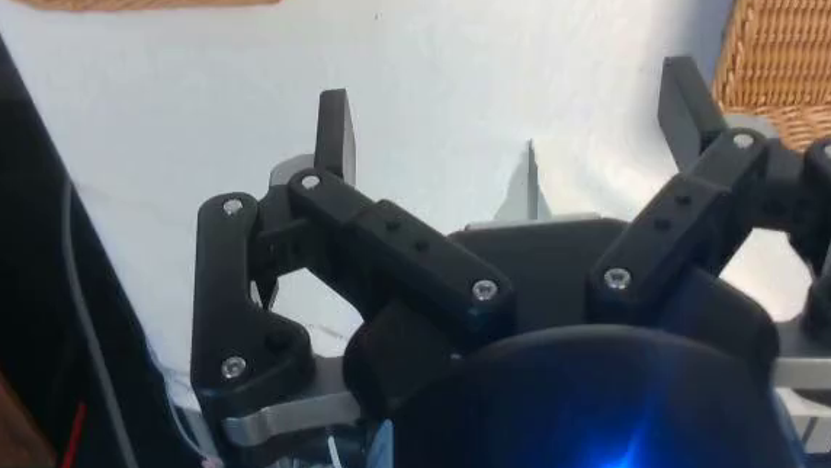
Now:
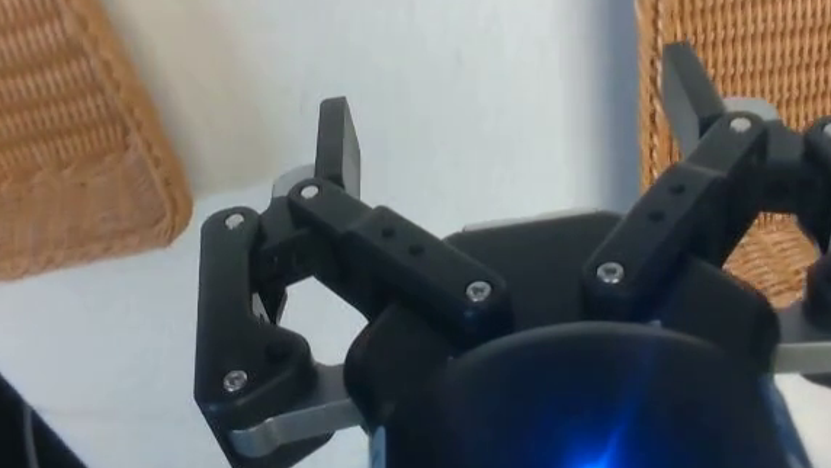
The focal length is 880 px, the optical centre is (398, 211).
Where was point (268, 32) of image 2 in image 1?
out of view
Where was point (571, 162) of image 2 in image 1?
[657, 7]
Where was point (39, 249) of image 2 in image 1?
out of view
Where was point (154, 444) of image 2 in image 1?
[180, 239]
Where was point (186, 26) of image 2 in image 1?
out of view
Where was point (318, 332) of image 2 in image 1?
[369, 147]
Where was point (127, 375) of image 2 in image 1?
[174, 159]
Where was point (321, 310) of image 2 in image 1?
[379, 124]
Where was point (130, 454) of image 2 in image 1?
[153, 246]
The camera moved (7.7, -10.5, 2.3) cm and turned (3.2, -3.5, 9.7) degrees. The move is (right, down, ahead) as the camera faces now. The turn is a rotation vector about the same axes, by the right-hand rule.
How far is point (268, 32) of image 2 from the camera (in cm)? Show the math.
In image 1: out of view, so can't triangulate
Depth by eye ≈ 50.6 cm
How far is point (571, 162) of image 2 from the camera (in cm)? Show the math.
In image 1: (657, 7)
Lens distortion: small
Without the rotation = (657, 7) rotated by (-3.2, 3.5, -9.7) degrees = (678, 9)
Shift in y = 9 - 162 = -153 px
Pixels from centre = 9 - 211 = -202 px
Depth = (focal length * move down - pixels from centre * move ahead) / shift = (880 * (-10.5) - (-202) * 2.3) / (-153) = (-9240 - (-464.6)) / (-153) = -8775.4 / (-153) = 57.4 cm
